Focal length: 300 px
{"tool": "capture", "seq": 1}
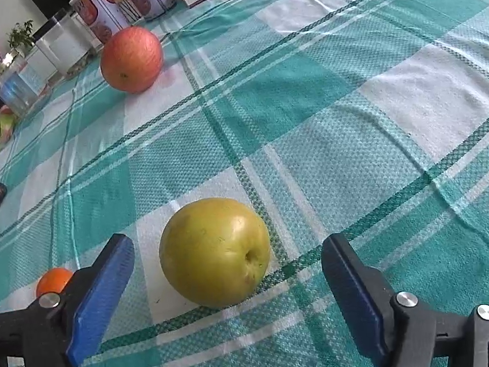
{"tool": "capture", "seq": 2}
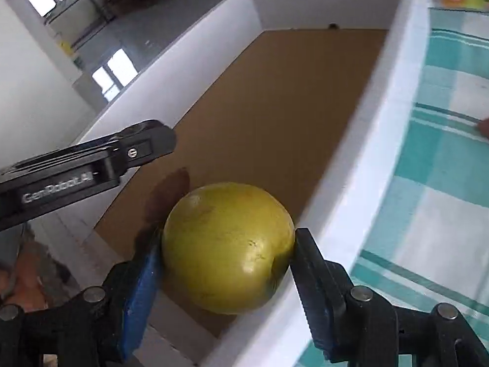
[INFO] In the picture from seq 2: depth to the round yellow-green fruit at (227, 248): 9 cm
